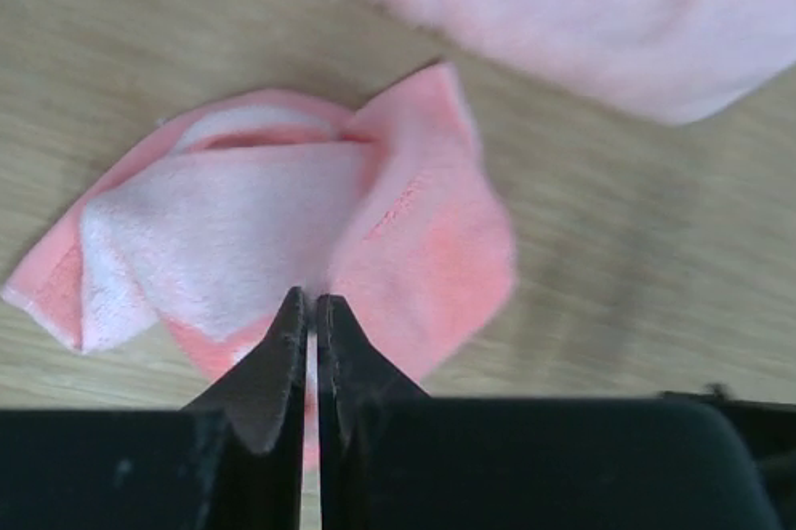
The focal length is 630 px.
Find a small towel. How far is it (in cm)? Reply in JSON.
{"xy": [242, 188], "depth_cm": 27.2}
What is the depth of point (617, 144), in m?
0.357
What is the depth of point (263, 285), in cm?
27.1
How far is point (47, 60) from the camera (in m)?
0.255
